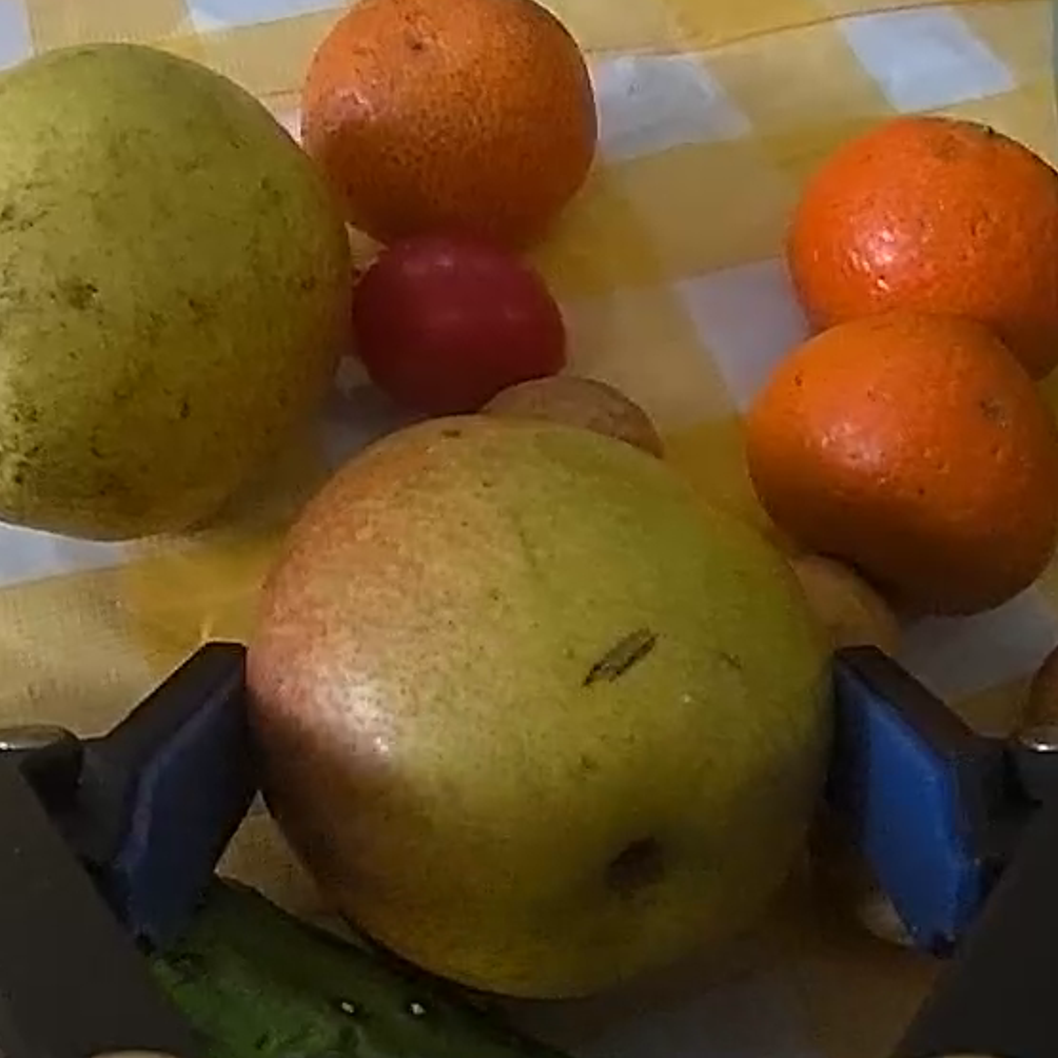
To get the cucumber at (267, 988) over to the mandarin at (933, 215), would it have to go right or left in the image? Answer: Right
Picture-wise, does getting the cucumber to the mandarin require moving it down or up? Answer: Up
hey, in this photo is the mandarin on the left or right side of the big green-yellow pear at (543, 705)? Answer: Right
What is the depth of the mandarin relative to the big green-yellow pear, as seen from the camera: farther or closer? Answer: Farther
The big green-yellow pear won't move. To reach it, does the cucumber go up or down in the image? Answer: Up
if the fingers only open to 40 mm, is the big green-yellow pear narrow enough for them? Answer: No
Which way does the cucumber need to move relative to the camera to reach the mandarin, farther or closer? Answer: Farther
